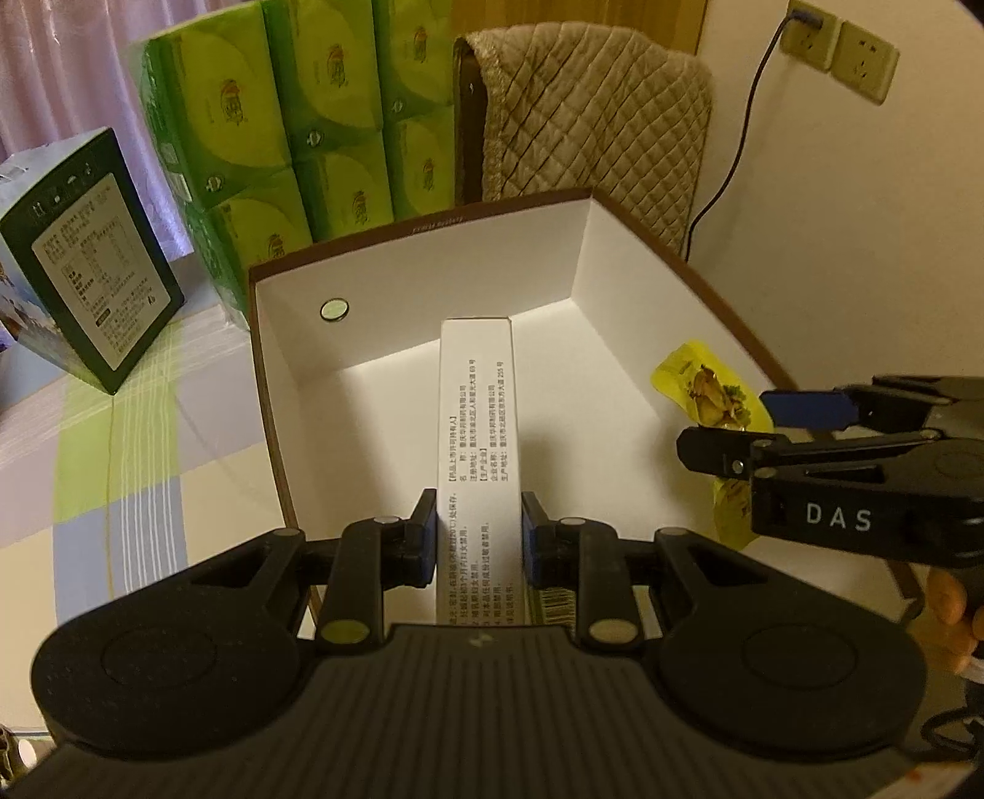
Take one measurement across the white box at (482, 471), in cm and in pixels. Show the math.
Real span ≈ 2.5 cm
Endpoints: (438, 472), (520, 471)
Apparent span = sqrt((520 - 438)^2 + (472 - 471)^2) = 82 px
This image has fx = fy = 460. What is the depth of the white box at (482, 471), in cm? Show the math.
Depth = focal length * real span / apparent span = 460 * 2.5 / 82 = 14.0 cm
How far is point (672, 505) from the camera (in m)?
0.287
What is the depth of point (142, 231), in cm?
30.4
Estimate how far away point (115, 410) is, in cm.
31.2
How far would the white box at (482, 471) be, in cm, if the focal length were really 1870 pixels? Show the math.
Depth = focal length * real span / apparent span = 1870 * 2.5 / 82 = 57.0 cm
